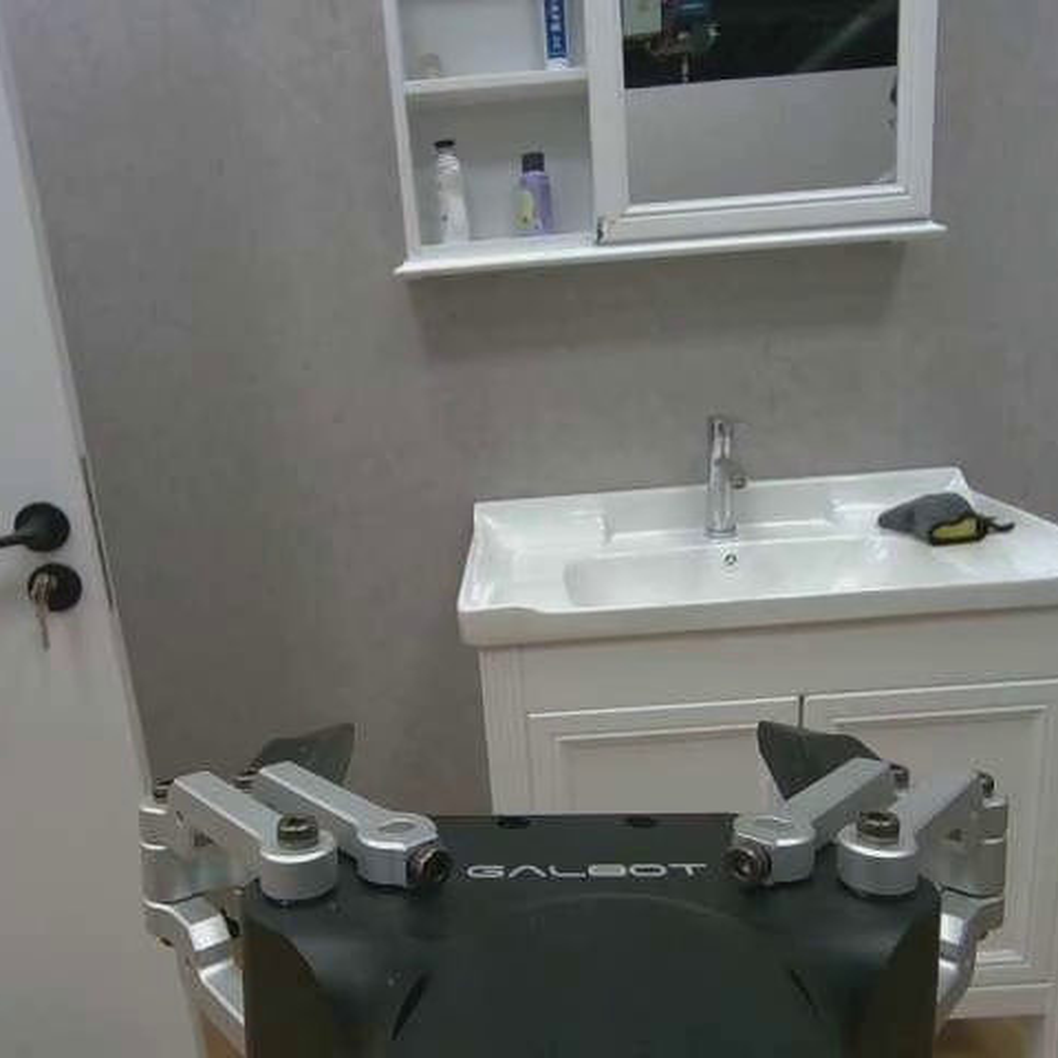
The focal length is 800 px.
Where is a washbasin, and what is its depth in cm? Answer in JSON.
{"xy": [609, 563], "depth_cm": 123.0}
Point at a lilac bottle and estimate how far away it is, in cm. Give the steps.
Location: (536, 192)
Endpoints: (535, 153), (535, 234)
Apparent span = 234 - 153 = 81 px
True span ≈ 11.6 cm
Depth = focal length * true span / apparent span = 800 * 11.6 / 81 = 114.6 cm
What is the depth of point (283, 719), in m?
1.435
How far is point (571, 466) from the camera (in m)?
1.307
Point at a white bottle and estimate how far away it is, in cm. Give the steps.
Location: (448, 166)
Endpoints: (444, 139), (456, 240)
Apparent span = sqrt((456 - 444)^2 + (240 - 139)^2) = 102 px
True span ≈ 14.2 cm
Depth = focal length * true span / apparent span = 800 * 14.2 / 102 = 111.4 cm
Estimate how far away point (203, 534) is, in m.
1.346
